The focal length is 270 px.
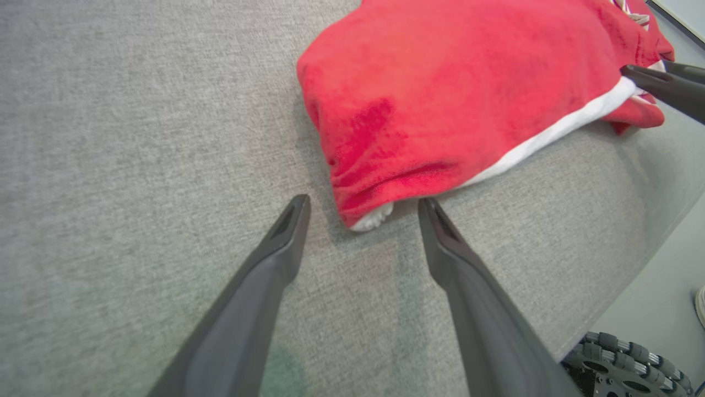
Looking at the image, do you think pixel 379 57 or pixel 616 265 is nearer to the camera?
pixel 379 57

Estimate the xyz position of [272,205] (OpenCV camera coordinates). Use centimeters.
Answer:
(-3.0, 0.6, 10.0)

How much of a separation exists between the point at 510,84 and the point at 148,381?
0.161 meters

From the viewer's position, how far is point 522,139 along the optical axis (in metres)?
0.115

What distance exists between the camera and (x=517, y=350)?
0.174ft

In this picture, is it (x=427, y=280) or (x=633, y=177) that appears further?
(x=633, y=177)

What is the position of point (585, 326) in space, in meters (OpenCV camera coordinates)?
(0.124, 0.072, 0.136)

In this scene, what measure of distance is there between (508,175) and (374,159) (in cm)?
10.1

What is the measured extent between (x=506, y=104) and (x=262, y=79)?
10.5 centimetres

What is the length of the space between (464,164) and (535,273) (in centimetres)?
8.6

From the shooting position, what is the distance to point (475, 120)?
90 millimetres

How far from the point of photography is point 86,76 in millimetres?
98

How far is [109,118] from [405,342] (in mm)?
136

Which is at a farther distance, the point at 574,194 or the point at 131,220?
the point at 574,194

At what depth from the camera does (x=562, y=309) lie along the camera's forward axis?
13.2 centimetres

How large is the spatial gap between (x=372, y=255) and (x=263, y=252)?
0.147 feet

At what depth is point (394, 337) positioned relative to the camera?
0.323 feet

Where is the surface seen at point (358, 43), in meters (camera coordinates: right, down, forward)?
(0.002, -0.051, 0.093)

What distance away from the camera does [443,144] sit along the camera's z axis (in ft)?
0.269

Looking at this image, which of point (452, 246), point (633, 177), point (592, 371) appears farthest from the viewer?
point (592, 371)

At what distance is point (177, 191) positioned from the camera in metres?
0.091

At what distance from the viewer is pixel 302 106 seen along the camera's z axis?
0.395 feet

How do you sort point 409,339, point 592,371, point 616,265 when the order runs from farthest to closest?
point 592,371 > point 616,265 > point 409,339
